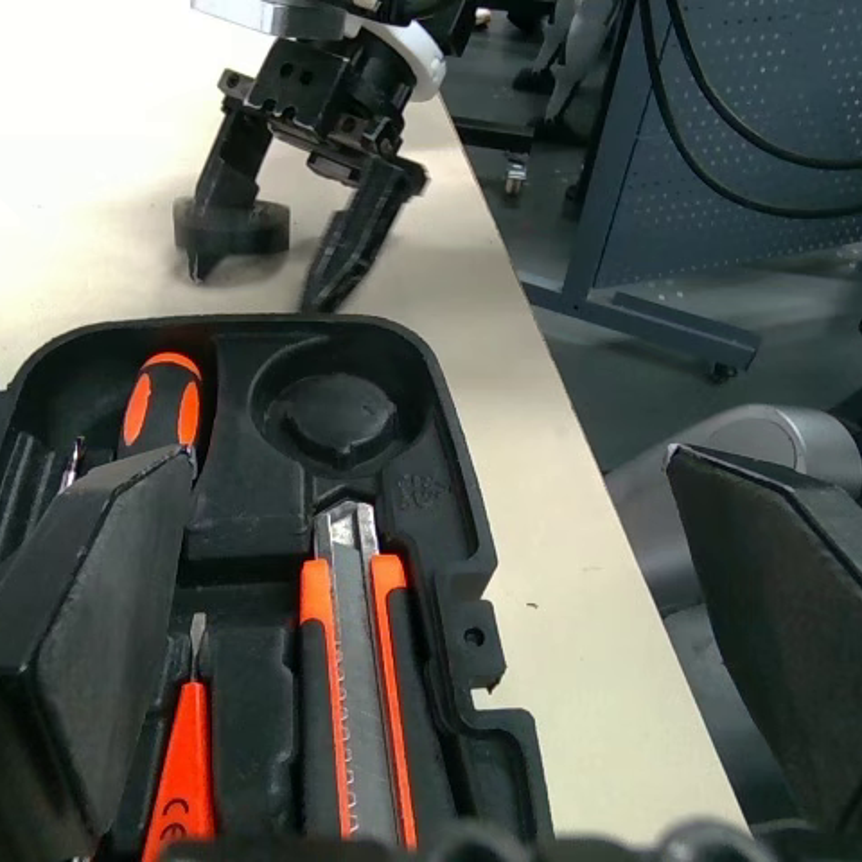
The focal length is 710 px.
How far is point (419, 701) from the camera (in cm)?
16.8
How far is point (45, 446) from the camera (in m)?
0.223
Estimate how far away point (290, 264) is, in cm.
31.0
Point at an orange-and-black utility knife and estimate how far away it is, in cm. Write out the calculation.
Pixel: (358, 782)
Opposite edges: (301, 676), (395, 673)
Size in the image = sqrt((395 - 301)^2 + (676 - 673)^2) = 94 px
Actual size ≈ 2.2 cm
Distance = focal length * actual size / size in the image = 710 * 2.2 / 94 = 16.6 cm
